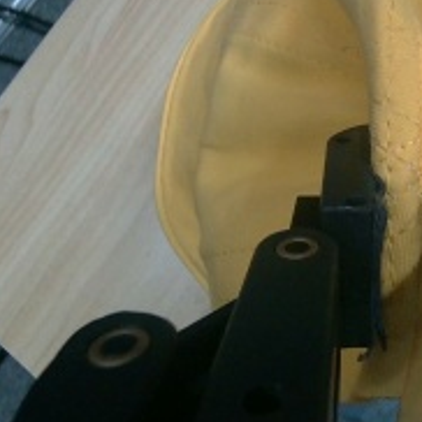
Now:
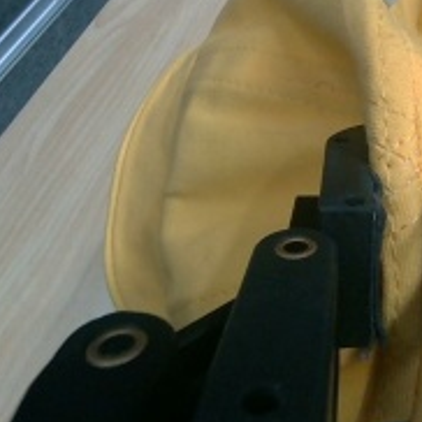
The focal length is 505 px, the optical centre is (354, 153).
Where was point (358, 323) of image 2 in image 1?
on the gripper
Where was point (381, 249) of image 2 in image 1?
moved
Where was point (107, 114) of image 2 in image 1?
[184, 4]
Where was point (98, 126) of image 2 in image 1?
[172, 18]
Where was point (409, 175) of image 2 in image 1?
moved
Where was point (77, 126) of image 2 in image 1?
[147, 15]
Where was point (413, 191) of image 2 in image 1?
moved
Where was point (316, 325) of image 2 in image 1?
on the gripper
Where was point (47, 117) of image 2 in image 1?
out of view
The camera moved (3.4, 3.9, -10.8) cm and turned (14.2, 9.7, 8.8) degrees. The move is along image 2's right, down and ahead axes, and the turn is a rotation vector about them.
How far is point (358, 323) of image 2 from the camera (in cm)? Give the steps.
Same point in image 1: it moves with the camera, so can't triangulate
Depth by eye ≈ 8.2 cm
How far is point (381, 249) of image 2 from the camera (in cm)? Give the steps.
Same point in image 1: it moved, so can't triangulate
Depth by eye ≈ 8.6 cm
